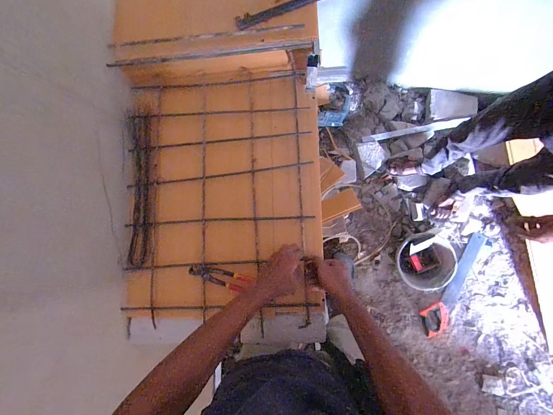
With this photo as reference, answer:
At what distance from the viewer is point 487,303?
52.50 inches

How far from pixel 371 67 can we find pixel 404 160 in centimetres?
58.0

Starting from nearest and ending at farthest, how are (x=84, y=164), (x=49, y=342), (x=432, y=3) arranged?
(x=49, y=342), (x=84, y=164), (x=432, y=3)

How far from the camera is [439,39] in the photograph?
1303mm

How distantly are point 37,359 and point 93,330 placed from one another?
0.124m

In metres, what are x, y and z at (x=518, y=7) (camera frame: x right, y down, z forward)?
(0.955, -0.790, 1.049)

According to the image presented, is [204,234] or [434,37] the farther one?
[434,37]

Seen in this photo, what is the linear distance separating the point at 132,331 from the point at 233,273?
1.135ft

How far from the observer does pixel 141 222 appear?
72.5cm

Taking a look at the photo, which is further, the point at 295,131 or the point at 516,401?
the point at 516,401

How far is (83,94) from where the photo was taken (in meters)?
0.637

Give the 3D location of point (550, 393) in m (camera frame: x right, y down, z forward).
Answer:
(1.308, 0.889, 1.270)

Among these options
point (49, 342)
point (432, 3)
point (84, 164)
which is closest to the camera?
point (49, 342)

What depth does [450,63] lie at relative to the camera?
1.328 meters

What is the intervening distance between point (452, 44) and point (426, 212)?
0.818 meters

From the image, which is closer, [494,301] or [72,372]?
[72,372]

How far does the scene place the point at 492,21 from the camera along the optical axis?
3.723 feet

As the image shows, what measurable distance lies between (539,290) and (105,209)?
1.977 metres

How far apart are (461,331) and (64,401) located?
1.567 m

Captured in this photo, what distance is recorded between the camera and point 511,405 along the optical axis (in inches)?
50.69

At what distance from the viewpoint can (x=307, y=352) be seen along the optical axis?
0.554 meters

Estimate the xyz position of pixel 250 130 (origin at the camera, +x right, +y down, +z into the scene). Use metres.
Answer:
(-0.073, -0.215, 0.740)

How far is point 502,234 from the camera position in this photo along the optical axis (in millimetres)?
1336
